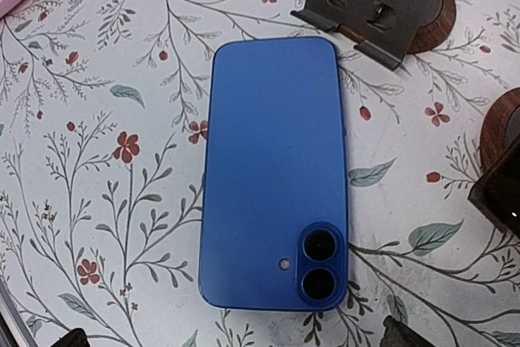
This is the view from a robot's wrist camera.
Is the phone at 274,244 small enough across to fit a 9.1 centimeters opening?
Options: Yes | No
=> Yes
